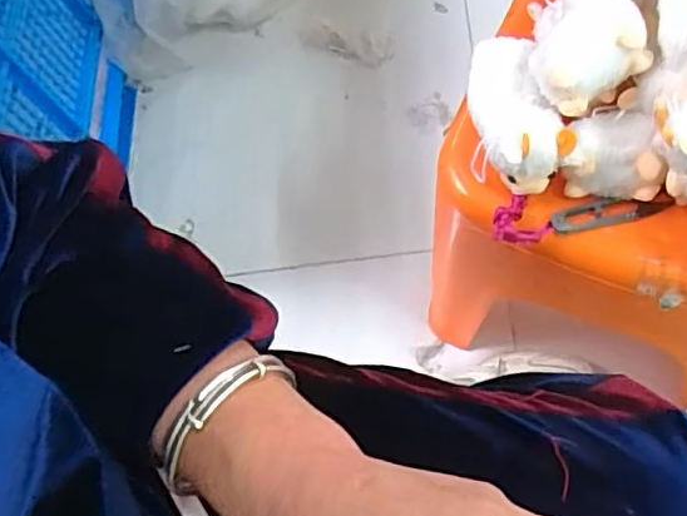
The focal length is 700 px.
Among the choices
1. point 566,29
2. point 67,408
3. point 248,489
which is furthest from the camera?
point 566,29

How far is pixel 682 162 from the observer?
16.38 inches

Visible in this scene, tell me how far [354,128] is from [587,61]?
1.884ft

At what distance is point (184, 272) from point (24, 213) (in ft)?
0.235

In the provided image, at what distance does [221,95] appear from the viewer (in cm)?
104.9

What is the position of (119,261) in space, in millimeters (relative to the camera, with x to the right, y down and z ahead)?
(-100, 0, 350)

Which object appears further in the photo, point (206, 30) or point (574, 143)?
point (206, 30)

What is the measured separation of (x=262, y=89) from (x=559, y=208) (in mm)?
625

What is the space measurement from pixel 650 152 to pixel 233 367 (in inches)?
12.84

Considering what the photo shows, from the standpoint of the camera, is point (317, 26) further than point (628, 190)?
Yes

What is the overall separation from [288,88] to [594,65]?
0.640 meters

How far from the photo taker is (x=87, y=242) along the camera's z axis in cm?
34.9

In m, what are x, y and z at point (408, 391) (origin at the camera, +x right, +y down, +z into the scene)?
(0.037, 0.072, 0.388)

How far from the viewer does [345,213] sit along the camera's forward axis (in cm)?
103.6

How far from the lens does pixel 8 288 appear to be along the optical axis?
13.33 inches

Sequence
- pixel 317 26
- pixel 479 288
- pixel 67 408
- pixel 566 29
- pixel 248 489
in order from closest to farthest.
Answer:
pixel 248 489
pixel 67 408
pixel 566 29
pixel 479 288
pixel 317 26

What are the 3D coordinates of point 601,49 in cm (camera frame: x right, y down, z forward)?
(17.4, -14.2, 44.4)

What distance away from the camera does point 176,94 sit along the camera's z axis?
3.474ft

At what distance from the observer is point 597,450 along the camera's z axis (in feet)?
1.095

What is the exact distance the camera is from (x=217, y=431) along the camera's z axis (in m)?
0.295

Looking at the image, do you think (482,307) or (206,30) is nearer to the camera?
(482,307)

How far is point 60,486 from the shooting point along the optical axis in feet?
1.087

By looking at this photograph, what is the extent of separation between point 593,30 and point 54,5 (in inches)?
27.87
